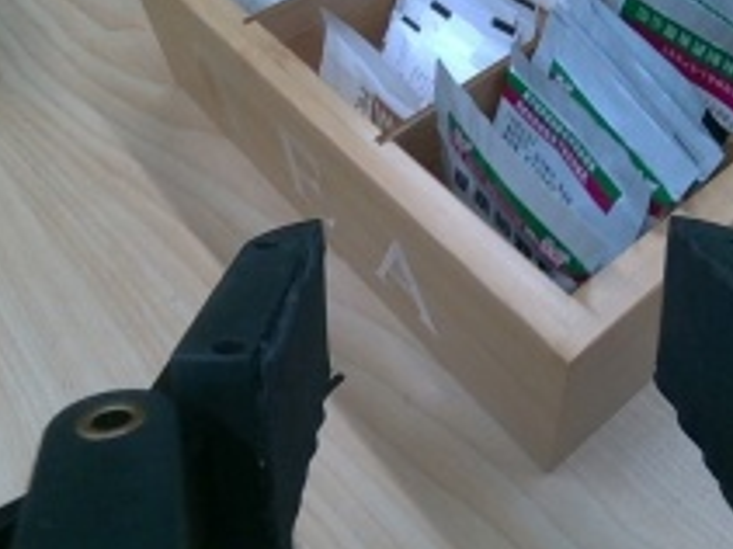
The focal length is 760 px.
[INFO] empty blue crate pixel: not in view
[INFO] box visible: yes
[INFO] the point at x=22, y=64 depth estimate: 356 millimeters
